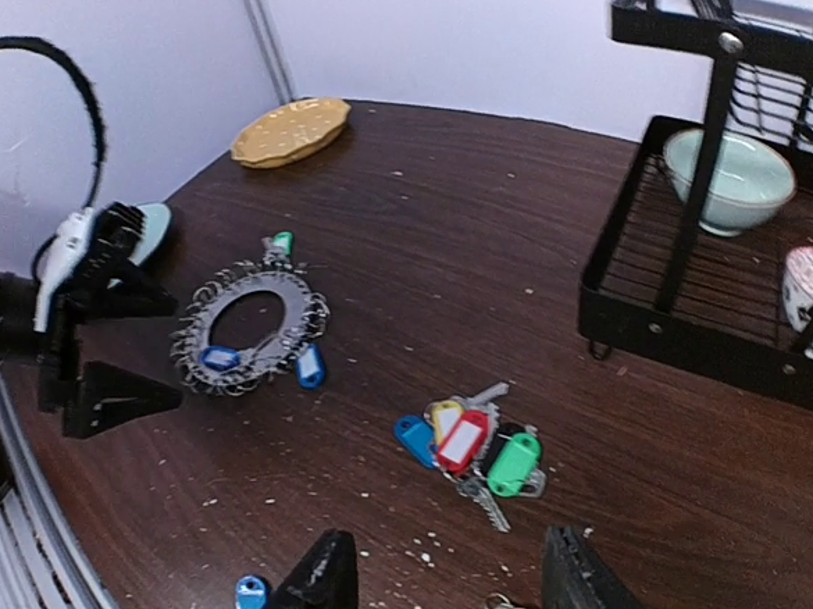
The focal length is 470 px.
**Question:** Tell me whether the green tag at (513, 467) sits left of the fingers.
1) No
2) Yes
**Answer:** 1

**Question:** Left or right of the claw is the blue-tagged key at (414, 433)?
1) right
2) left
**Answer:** 2

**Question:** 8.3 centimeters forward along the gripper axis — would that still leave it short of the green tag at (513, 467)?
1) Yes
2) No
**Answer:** 1

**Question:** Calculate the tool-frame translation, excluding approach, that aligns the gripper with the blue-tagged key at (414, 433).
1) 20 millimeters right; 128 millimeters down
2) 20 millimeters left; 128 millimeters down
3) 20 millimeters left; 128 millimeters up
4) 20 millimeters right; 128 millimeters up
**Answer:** 2

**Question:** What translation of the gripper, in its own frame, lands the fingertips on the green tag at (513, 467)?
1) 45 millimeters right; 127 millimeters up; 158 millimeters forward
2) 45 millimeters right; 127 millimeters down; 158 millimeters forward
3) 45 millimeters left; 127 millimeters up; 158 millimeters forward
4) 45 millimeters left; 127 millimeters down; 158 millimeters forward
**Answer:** 2

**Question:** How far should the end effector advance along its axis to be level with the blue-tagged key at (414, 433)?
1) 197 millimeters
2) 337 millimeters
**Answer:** 1

